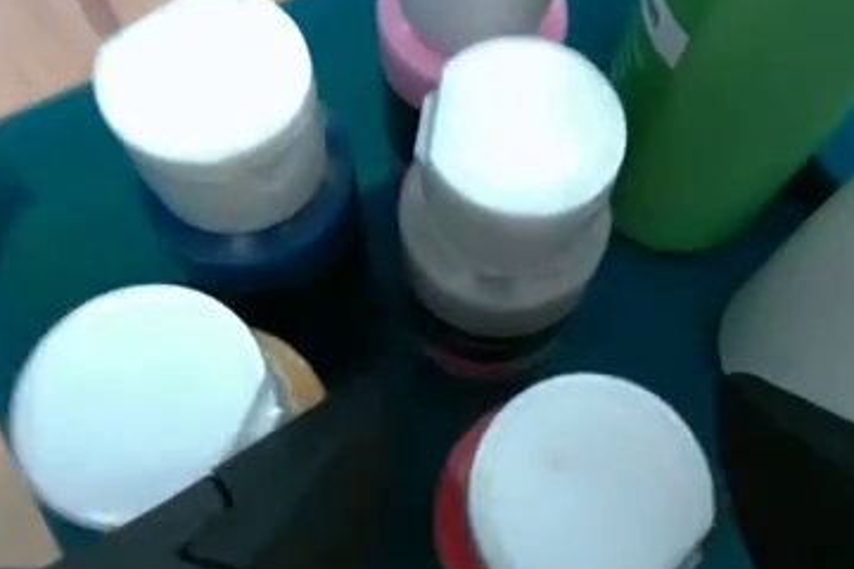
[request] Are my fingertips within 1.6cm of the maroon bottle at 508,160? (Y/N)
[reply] N
